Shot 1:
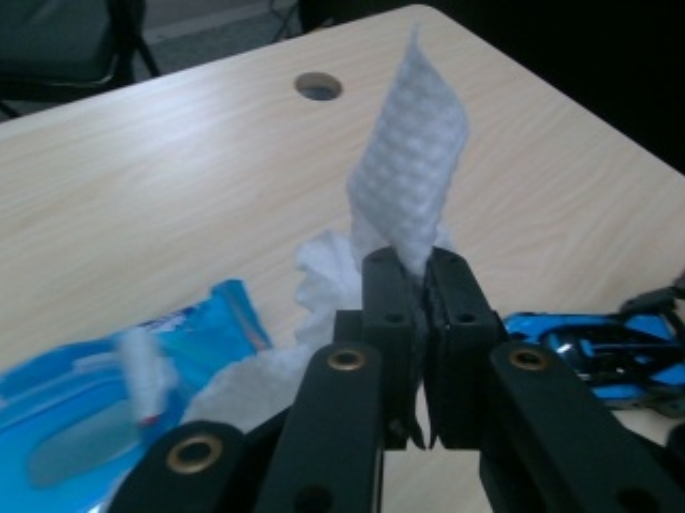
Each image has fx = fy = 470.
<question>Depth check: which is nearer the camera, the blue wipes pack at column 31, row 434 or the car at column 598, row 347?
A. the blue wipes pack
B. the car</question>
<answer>A</answer>
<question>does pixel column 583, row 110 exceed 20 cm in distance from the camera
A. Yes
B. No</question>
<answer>A</answer>
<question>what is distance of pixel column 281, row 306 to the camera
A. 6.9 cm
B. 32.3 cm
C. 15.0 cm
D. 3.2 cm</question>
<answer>B</answer>
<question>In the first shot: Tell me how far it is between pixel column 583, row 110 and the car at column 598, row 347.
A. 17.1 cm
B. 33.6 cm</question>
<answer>B</answer>
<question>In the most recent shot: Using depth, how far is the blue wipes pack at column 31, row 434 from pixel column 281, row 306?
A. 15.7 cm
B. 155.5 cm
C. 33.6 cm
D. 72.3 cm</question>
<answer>A</answer>
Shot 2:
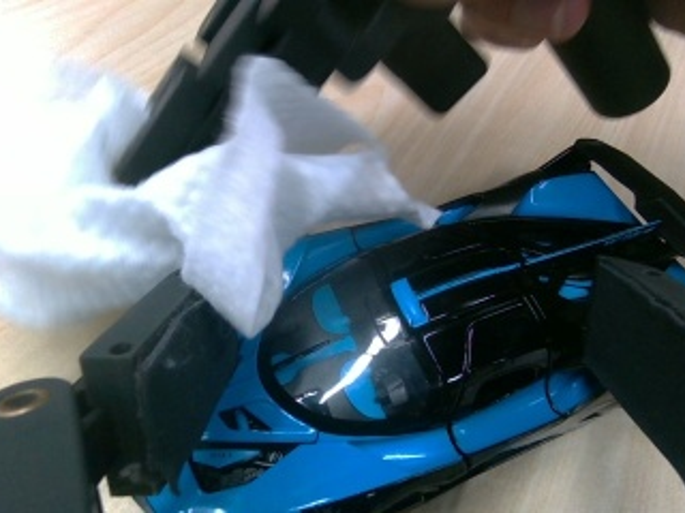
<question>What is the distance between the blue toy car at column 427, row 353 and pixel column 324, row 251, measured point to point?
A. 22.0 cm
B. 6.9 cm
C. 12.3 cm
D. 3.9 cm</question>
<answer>D</answer>
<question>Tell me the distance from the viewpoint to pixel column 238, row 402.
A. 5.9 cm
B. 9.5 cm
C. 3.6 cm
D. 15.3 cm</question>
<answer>B</answer>
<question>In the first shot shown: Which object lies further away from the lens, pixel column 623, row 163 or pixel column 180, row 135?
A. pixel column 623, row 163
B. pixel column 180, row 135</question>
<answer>A</answer>
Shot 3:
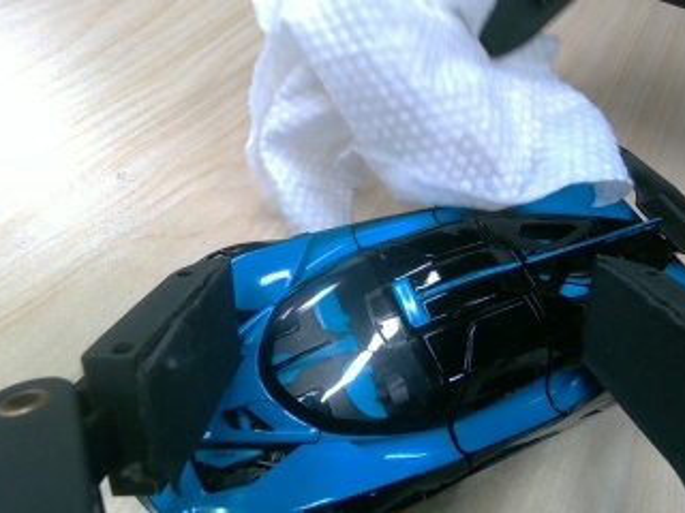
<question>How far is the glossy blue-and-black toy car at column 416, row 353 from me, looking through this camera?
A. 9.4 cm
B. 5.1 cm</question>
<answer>A</answer>
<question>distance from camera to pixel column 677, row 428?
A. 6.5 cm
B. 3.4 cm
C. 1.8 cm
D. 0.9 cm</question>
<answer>A</answer>
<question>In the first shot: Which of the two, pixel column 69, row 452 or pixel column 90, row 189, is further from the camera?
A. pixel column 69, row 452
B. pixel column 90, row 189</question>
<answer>B</answer>
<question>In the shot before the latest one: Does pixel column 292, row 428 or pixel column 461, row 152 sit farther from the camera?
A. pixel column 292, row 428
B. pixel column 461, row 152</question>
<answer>B</answer>
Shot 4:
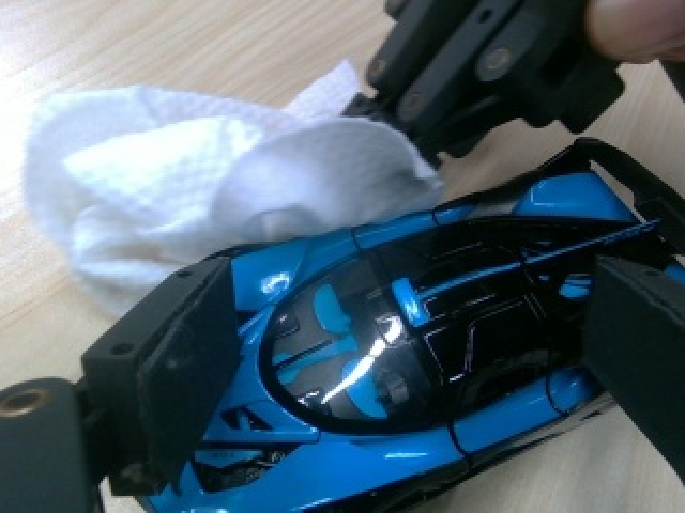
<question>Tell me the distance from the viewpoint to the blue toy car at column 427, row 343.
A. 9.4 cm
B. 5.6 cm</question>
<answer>A</answer>
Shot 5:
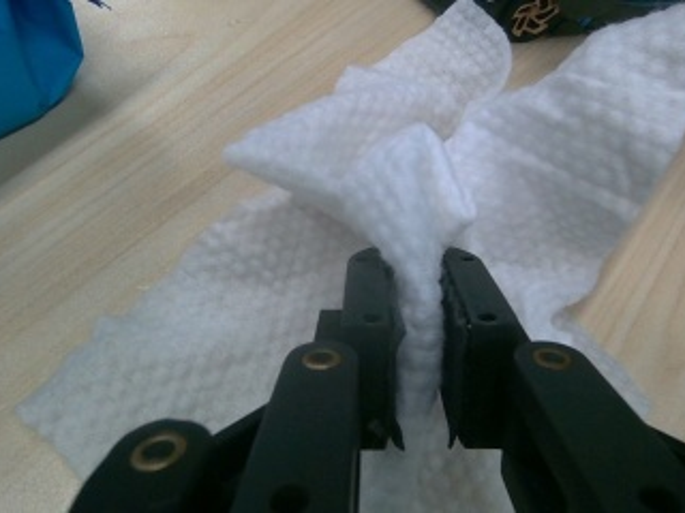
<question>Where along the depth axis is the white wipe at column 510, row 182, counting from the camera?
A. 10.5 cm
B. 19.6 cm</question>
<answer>A</answer>
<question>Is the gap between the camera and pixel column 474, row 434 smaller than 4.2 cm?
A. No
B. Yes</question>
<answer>A</answer>
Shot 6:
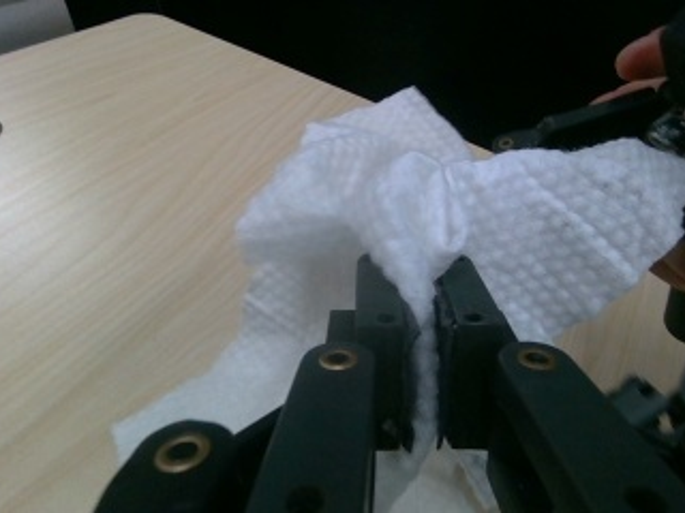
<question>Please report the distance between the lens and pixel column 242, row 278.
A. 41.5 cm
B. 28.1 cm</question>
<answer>B</answer>
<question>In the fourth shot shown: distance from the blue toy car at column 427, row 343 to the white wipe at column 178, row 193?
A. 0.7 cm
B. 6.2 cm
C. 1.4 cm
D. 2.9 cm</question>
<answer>B</answer>
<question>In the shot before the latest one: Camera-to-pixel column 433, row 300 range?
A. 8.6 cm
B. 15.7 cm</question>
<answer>A</answer>
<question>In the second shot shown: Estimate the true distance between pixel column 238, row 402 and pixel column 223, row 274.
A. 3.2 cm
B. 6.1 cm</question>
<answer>A</answer>
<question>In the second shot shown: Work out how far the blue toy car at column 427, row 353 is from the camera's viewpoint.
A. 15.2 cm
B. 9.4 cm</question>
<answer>B</answer>
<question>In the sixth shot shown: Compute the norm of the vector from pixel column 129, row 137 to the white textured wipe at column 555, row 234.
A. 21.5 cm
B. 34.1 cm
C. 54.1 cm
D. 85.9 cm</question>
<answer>B</answer>
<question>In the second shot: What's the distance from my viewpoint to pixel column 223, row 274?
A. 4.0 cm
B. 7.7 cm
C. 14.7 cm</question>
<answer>B</answer>
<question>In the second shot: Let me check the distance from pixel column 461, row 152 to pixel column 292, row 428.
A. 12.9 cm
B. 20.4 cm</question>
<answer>A</answer>
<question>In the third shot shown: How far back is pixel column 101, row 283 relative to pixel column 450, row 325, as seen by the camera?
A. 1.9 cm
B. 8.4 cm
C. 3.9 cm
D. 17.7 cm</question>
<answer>C</answer>
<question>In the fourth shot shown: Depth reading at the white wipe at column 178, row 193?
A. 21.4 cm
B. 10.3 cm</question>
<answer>B</answer>
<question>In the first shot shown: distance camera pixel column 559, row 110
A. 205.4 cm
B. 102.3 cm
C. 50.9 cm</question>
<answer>C</answer>
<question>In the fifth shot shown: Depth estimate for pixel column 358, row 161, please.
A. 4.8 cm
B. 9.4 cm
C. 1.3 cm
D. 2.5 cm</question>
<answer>B</answer>
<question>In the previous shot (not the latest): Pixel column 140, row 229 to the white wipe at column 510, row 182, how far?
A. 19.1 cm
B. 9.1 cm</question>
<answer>B</answer>
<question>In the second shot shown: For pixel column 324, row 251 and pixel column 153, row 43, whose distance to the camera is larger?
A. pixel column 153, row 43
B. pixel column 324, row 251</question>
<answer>A</answer>
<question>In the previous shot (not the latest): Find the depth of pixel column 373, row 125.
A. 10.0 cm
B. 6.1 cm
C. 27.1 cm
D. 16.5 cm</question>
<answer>A</answer>
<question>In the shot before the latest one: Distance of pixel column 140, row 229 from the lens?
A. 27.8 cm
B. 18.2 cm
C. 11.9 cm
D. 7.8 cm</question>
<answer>C</answer>
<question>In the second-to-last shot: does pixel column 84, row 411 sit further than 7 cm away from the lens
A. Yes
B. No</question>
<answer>A</answer>
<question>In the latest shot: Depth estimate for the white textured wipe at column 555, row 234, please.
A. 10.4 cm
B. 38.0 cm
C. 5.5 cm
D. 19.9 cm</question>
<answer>A</answer>
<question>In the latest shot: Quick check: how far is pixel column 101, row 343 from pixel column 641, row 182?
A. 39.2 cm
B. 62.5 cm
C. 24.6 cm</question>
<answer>C</answer>
